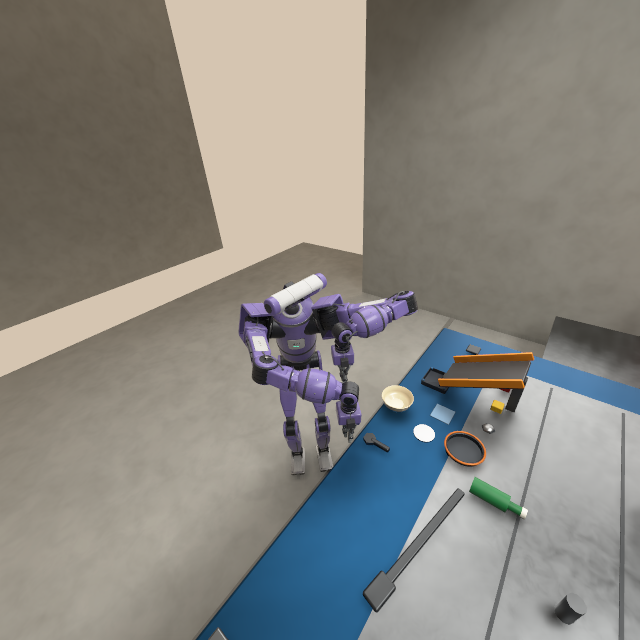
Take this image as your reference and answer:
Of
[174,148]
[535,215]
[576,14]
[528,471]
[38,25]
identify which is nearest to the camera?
[528,471]

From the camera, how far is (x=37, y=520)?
6.698 ft

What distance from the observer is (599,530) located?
1021 millimetres

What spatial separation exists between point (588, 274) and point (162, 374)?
4110mm

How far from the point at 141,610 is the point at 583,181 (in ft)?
13.425

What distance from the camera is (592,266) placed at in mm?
2677

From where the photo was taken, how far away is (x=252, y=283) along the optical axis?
4.898m

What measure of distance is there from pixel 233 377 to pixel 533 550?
2.611 meters

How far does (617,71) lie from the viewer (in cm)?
211.6

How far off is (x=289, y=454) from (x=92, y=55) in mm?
5475

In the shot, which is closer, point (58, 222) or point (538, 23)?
point (538, 23)

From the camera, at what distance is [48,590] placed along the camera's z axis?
1721 mm

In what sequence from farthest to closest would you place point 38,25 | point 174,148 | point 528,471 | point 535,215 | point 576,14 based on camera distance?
point 174,148, point 38,25, point 535,215, point 576,14, point 528,471

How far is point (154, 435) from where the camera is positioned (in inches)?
100.68

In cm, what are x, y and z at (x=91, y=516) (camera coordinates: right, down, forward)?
(-150.2, 129.1, 204.2)

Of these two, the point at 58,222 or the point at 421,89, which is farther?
the point at 58,222

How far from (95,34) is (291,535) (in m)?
5.977

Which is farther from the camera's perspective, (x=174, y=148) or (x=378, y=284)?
(x=174, y=148)

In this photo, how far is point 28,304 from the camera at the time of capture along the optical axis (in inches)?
168.34

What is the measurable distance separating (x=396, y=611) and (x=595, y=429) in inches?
44.30

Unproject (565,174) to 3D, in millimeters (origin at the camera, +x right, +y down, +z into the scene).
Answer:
(1989, -1179, 2518)

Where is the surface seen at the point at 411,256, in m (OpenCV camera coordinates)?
(1.091, -0.757, 3.705)

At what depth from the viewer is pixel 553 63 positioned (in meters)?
2.283
